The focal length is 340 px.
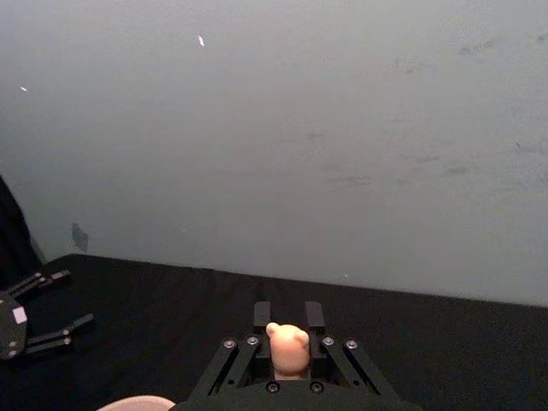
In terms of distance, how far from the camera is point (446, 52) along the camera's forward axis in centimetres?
32.8

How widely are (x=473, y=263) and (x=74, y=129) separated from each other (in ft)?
2.241

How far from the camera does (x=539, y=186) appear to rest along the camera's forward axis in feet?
1.124

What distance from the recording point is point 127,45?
49.1 centimetres

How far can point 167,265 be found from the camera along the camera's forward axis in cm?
67.4

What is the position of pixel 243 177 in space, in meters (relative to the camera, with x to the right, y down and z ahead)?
(-0.042, -0.042, 0.501)

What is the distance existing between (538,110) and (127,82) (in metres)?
0.528

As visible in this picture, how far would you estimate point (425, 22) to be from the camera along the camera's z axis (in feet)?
1.066

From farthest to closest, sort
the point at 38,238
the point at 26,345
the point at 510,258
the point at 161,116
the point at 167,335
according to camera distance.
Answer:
the point at 38,238 → the point at 161,116 → the point at 167,335 → the point at 510,258 → the point at 26,345

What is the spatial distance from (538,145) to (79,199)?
0.778 m

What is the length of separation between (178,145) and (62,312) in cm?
36.3

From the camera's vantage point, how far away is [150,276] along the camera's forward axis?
62.5cm

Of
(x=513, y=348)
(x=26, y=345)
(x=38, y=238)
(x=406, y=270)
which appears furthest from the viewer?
(x=38, y=238)

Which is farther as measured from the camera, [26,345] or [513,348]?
[513,348]

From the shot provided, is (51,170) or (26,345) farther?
(51,170)

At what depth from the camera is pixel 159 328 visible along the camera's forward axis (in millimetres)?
495

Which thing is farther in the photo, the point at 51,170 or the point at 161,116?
the point at 51,170

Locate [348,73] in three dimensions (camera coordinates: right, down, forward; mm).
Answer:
(86, -148, 375)

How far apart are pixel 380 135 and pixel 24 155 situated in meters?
0.754

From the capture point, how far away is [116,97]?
54.3 centimetres

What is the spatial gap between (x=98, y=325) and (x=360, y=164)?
46.9 centimetres

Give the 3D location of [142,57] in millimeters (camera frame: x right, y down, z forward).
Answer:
(-188, -216, 487)

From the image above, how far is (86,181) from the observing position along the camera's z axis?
26.67 inches
